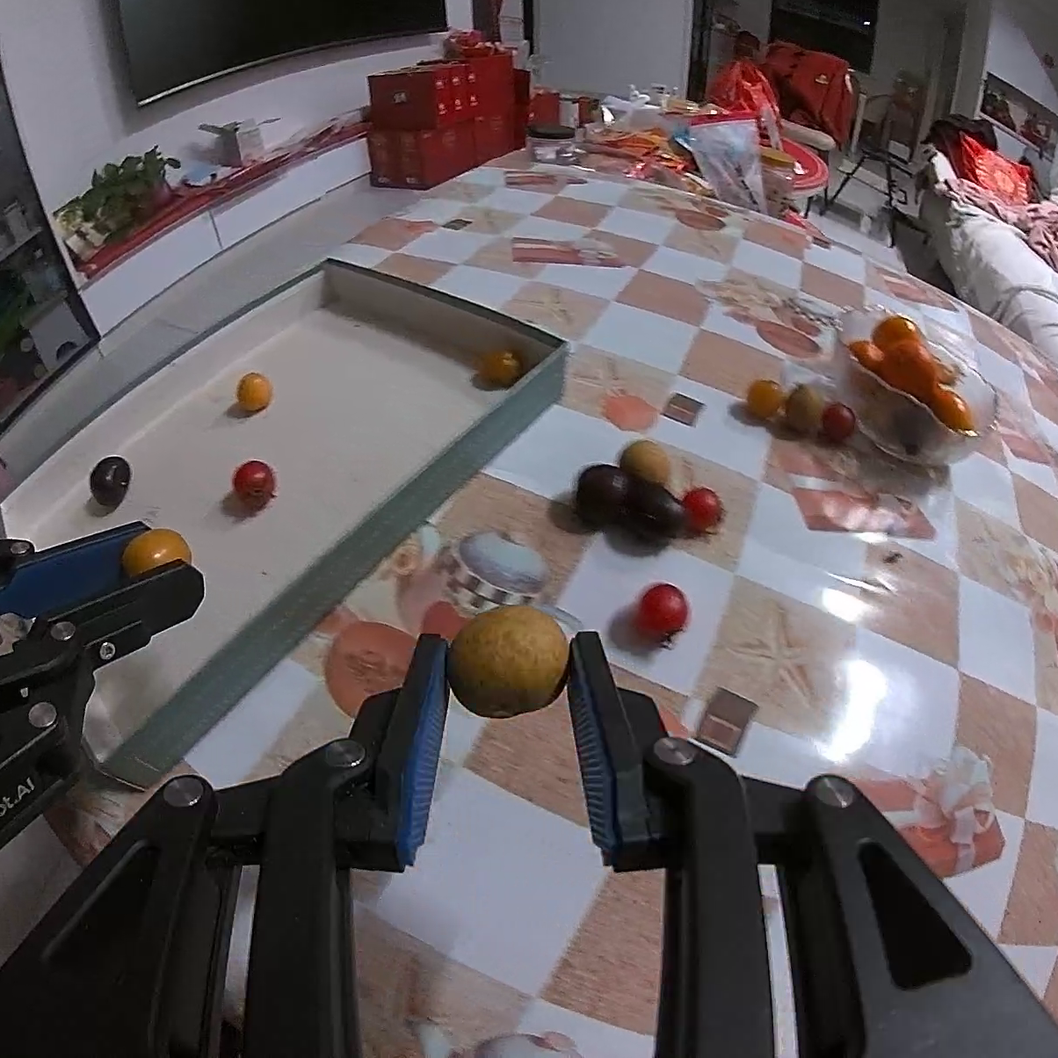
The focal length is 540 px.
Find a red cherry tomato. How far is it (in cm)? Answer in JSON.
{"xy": [701, 504], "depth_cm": 23.2}
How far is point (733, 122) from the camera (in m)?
0.684
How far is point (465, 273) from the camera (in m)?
0.396
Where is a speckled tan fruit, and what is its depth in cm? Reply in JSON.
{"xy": [506, 667], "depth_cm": 10.8}
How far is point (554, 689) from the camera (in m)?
0.111
